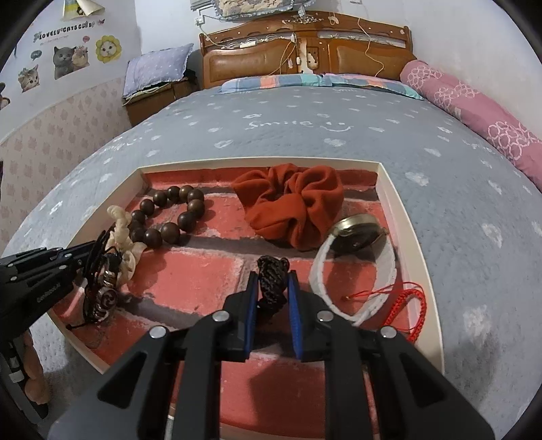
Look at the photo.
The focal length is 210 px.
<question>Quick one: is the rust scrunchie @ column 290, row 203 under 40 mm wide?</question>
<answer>no</answer>
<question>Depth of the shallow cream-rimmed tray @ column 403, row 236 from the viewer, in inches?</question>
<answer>I'd say 5.5 in.</answer>
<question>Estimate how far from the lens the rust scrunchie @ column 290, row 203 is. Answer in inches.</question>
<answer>I'd estimate 6.1 in.</answer>
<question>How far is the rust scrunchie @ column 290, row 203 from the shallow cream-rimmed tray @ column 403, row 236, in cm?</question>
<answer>About 9.3 cm, straight-line.</answer>
